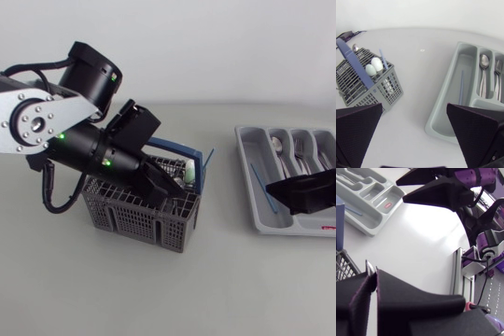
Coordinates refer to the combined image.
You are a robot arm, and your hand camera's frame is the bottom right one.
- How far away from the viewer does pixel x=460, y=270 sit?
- 42.2 centimeters
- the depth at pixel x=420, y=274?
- 37.7 centimeters
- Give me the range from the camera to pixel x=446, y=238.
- 54.5 centimeters
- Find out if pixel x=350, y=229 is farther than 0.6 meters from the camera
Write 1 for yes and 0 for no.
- 0
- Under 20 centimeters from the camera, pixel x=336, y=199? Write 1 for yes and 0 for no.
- 1
